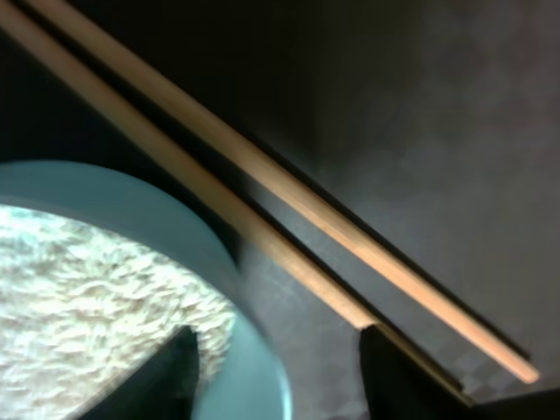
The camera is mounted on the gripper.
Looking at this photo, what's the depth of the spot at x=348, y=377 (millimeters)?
~158mm.
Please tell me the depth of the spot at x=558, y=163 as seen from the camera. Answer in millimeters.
~123mm.
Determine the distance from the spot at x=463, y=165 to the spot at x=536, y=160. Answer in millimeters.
~25mm.
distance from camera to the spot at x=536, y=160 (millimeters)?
~121mm.
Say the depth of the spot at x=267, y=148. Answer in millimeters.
~108mm.
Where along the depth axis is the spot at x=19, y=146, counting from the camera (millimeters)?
~99mm.
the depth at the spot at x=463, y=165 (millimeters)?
~118mm.
